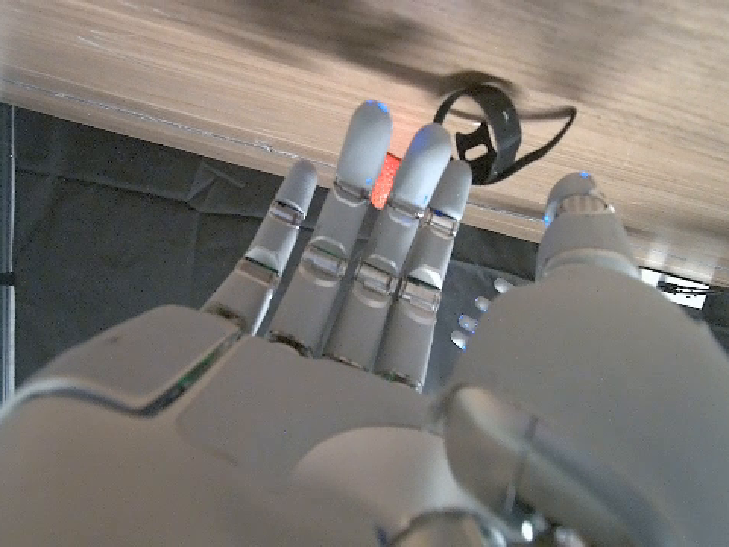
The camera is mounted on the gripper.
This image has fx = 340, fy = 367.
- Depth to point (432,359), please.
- 77cm.
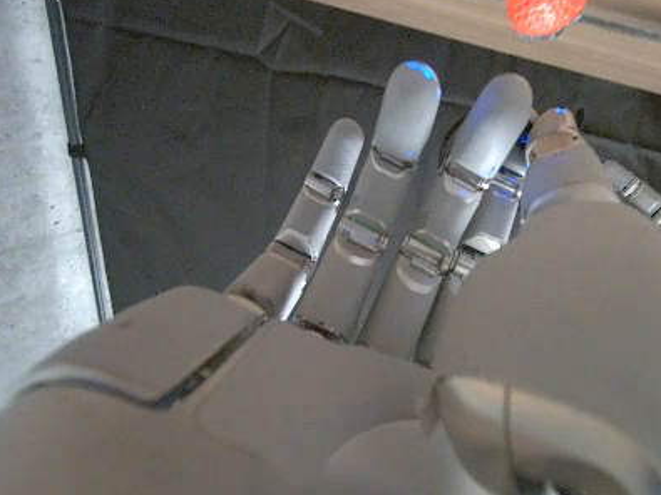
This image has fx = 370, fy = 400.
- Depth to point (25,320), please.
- 91cm.
